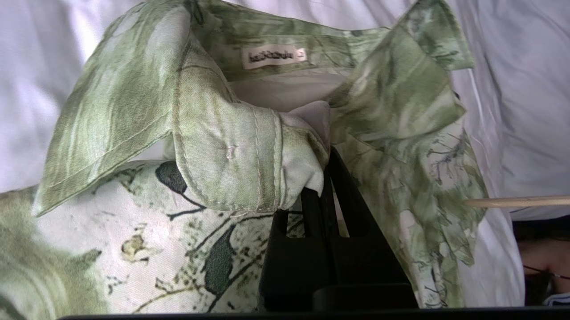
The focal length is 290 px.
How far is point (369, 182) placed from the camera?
0.282m

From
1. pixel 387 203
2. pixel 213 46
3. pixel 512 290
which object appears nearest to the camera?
pixel 213 46

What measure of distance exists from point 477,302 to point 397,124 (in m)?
0.340

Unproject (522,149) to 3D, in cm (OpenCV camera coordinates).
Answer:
(77.5, -4.4, 93.0)

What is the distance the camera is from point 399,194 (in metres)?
0.321

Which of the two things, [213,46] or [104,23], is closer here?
[104,23]

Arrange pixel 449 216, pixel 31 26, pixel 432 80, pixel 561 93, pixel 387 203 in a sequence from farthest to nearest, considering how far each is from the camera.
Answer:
pixel 561 93
pixel 449 216
pixel 387 203
pixel 432 80
pixel 31 26

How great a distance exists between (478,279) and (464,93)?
0.283 m

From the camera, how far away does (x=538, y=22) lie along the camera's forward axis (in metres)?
0.842

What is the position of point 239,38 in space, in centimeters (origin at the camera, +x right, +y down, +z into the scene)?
(-3.4, -9.4, 21.8)

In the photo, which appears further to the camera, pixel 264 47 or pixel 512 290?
pixel 512 290

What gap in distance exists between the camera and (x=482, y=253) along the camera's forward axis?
0.438m

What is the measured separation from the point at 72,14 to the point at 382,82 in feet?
0.693

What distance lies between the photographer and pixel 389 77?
23.4 cm

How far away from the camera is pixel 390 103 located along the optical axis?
0.241 metres

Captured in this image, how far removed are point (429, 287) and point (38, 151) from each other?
36.9cm

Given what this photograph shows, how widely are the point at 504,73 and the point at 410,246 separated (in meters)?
0.923

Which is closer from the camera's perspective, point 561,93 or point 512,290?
point 512,290

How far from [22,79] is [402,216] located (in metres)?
0.335

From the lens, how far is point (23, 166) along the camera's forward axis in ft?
0.491

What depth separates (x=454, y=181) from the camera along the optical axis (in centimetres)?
36.7

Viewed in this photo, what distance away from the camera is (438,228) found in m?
0.359

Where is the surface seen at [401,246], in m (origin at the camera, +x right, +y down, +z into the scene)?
(0.127, 0.090, 0.311)
